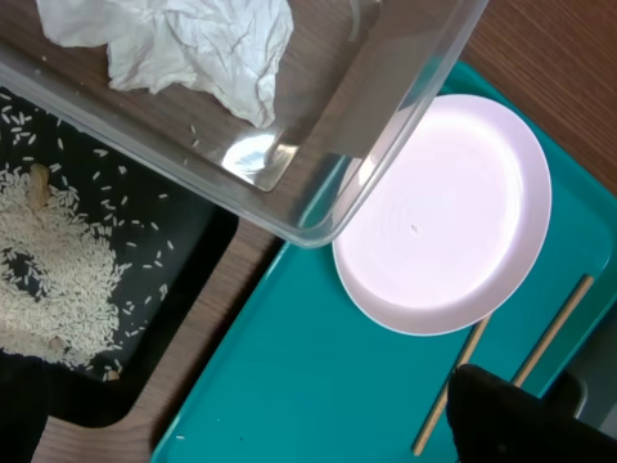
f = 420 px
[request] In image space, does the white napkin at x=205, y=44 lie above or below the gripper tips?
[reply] Above
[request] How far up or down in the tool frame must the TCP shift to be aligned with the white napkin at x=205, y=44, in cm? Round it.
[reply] 6 centimetres up
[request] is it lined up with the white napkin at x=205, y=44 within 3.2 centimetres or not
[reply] No
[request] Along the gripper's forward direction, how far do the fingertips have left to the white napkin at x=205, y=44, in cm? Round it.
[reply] 22 centimetres
